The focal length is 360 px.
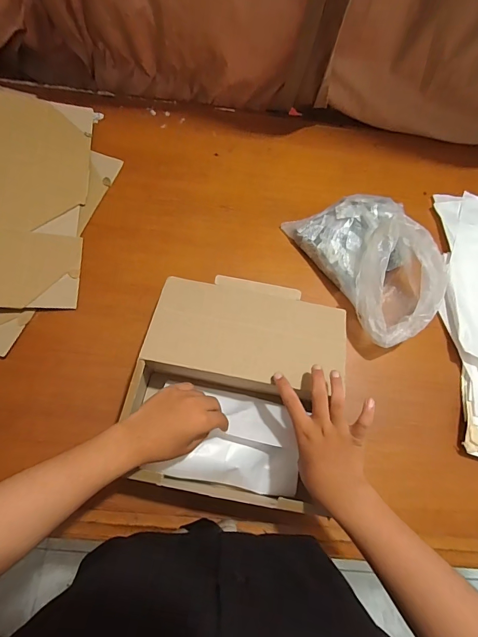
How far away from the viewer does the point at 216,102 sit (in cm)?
75.4

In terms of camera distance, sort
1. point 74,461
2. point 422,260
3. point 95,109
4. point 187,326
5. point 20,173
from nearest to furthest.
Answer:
1. point 74,461
2. point 187,326
3. point 422,260
4. point 20,173
5. point 95,109

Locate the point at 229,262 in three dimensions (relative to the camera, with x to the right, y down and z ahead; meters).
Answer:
(-0.016, -0.098, 0.629)

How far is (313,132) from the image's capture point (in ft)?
2.432

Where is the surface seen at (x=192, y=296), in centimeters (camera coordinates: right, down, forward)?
(-6.5, -3.1, 50.1)

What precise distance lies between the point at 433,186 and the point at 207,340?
56.3cm

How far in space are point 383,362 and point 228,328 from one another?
10.52 inches

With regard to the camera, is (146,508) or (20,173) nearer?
(146,508)

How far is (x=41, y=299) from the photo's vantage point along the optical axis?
1.854 feet

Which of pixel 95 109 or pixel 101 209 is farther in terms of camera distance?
pixel 95 109

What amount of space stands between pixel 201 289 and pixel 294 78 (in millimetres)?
448

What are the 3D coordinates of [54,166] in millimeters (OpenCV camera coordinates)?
(-327, -270, 636)

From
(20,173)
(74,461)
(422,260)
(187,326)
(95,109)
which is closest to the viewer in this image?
(74,461)

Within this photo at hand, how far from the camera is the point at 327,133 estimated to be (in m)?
0.747

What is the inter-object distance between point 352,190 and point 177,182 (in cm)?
33.9

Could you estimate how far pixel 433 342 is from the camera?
602 mm

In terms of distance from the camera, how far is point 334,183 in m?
0.707

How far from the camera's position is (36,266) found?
0.579 m

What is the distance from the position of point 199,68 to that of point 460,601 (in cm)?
82.9

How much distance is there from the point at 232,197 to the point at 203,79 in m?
0.238

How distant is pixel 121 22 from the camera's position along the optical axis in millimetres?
624

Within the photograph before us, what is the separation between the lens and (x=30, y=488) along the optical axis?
12.40 inches

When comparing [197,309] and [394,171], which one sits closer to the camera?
[197,309]
